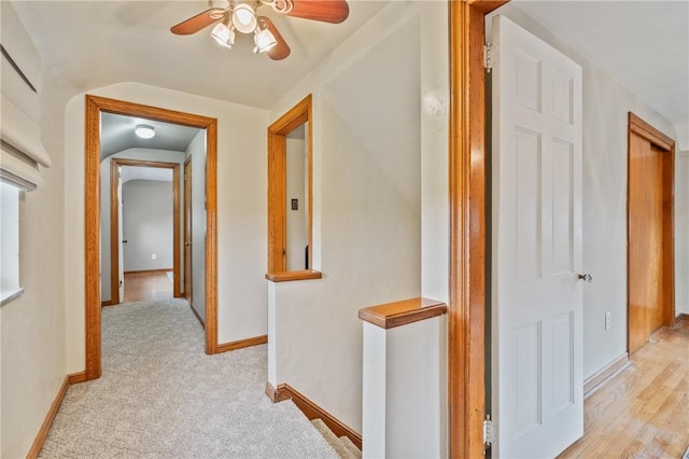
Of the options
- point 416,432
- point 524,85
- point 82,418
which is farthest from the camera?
point 82,418

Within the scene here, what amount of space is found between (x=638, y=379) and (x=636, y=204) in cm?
156

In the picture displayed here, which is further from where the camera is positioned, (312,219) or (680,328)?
(680,328)

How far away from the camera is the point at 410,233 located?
237 centimetres

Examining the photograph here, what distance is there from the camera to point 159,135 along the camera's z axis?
153 inches

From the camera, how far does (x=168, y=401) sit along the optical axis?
1982 mm

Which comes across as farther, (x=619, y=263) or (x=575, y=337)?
(x=619, y=263)

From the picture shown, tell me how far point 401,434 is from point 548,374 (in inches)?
35.7

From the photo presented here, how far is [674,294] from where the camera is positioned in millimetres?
3617

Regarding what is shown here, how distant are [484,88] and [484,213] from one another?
1.71 ft

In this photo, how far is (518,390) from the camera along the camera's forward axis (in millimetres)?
1400

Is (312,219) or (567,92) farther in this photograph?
(312,219)

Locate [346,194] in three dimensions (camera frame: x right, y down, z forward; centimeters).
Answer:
(1, -26, 235)

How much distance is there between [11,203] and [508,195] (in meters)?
2.19

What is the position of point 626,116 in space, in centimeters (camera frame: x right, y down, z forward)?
(238, -95, 266)

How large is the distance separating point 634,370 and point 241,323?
11.0ft

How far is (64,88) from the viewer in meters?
2.05

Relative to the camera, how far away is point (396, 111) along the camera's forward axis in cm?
190

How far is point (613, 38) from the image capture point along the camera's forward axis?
1.97m

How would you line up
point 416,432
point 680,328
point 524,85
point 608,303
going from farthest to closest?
point 680,328, point 608,303, point 524,85, point 416,432

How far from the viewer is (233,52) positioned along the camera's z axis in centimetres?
193

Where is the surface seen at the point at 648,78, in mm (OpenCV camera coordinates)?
(2431, -1209, 2518)

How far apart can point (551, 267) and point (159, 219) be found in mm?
8269
